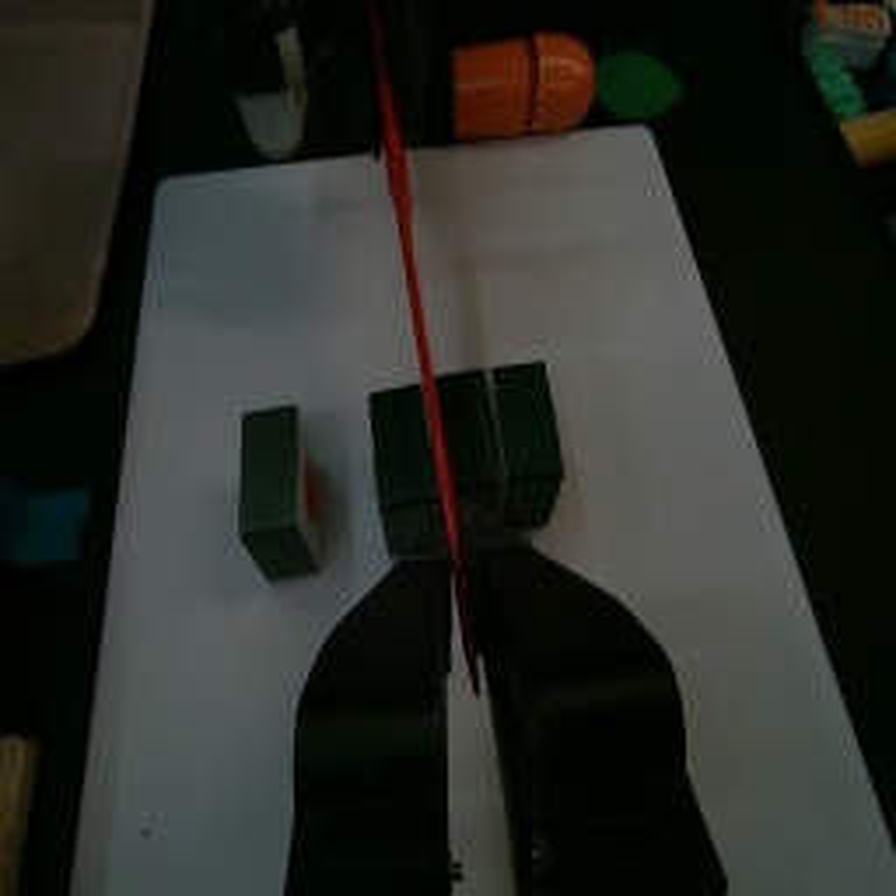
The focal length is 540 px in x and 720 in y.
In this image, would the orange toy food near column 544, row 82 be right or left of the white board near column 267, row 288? right
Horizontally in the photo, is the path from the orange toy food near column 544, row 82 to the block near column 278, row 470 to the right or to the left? left
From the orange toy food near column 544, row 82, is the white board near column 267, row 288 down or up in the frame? down
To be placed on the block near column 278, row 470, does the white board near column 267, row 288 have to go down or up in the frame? down
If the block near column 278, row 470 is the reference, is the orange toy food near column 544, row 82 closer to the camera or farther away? farther
